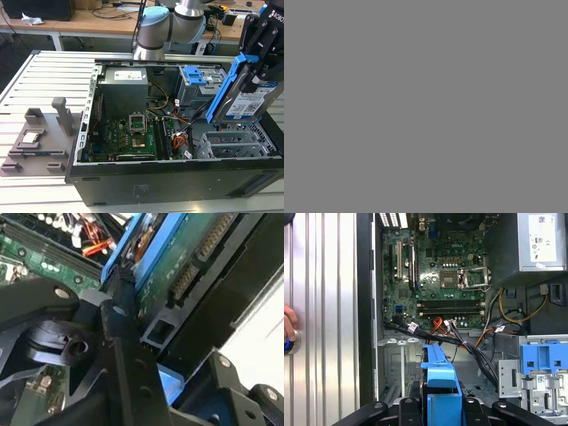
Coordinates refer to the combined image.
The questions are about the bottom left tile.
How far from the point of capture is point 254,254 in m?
0.109

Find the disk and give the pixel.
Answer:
(199,228)

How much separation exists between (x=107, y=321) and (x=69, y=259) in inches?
12.44

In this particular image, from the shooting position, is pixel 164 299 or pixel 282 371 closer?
pixel 164 299

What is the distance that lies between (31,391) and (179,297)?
0.407 metres

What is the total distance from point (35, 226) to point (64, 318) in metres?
0.301

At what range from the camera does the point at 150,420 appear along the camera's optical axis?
0.239 ft

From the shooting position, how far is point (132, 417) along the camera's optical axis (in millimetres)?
71

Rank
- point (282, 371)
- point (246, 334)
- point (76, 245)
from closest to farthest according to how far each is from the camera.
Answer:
point (76, 245) → point (246, 334) → point (282, 371)

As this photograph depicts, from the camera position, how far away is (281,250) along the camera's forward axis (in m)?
0.107

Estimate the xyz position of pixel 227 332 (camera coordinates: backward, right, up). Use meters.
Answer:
(-0.121, 0.030, -0.005)

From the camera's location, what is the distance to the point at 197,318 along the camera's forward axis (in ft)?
0.395

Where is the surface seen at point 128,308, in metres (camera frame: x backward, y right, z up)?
(-0.127, -0.005, 0.004)

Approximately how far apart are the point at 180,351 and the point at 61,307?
4.7 centimetres

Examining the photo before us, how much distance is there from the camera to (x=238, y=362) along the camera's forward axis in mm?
524

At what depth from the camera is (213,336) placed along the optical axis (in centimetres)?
12.3

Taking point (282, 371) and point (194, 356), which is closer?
point (194, 356)

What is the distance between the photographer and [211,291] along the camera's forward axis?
116 millimetres
